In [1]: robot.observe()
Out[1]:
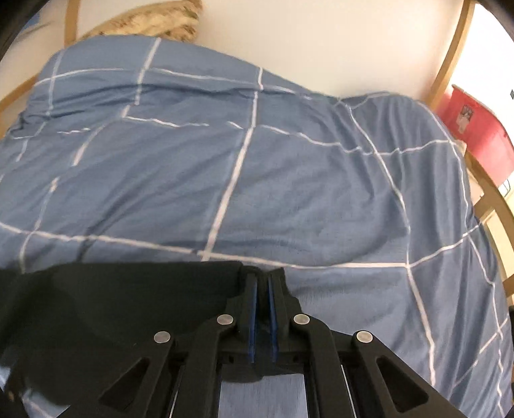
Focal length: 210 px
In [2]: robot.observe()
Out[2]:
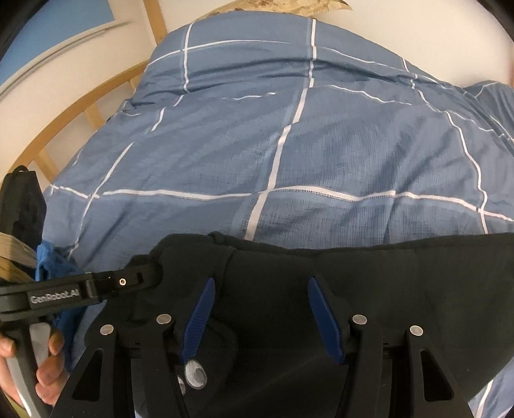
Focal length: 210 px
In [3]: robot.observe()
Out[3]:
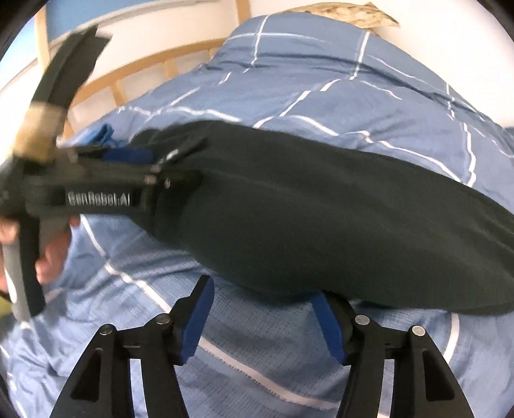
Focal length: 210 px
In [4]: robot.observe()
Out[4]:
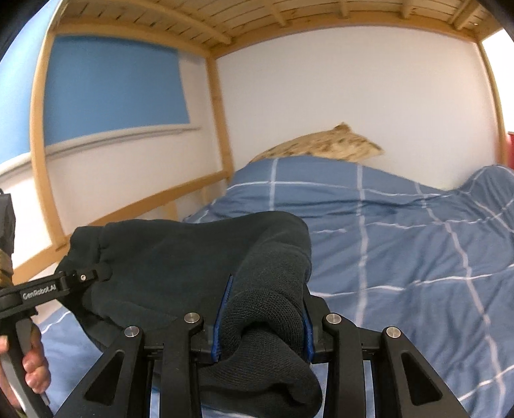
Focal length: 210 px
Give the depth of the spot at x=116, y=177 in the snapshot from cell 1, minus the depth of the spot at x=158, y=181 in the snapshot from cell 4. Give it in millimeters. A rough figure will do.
-717 mm.
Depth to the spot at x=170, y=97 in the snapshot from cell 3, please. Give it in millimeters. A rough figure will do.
Around 502 mm.
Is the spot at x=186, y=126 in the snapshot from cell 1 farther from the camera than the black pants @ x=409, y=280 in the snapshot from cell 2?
Yes.
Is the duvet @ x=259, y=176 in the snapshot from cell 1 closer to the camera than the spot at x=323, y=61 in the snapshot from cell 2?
Yes.
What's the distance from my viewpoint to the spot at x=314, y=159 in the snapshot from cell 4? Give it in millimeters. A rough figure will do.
Around 765 mm.
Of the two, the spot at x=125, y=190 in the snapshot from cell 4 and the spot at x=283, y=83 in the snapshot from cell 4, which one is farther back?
The spot at x=283, y=83 in the snapshot from cell 4.
